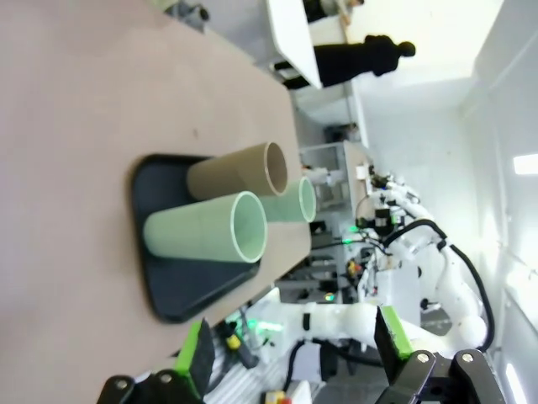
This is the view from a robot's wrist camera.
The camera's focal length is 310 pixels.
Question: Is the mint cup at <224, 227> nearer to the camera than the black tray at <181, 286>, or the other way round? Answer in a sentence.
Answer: The nearer one is the mint cup.

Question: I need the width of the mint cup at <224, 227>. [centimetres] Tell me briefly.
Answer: Close to 7.4 centimetres.

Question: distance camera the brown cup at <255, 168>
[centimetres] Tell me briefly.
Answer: 44.6 centimetres or so.

